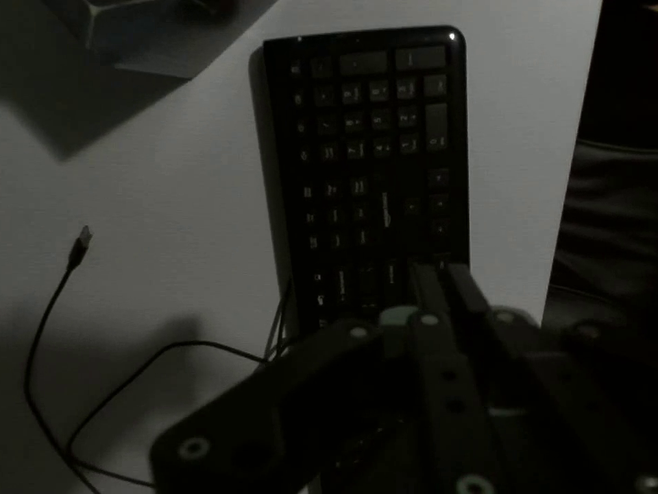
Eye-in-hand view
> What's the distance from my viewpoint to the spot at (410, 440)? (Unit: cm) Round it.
9 centimetres
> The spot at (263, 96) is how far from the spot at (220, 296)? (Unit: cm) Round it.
16 centimetres
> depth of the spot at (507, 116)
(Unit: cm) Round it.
37 centimetres
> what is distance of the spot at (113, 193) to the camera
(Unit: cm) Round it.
39 centimetres
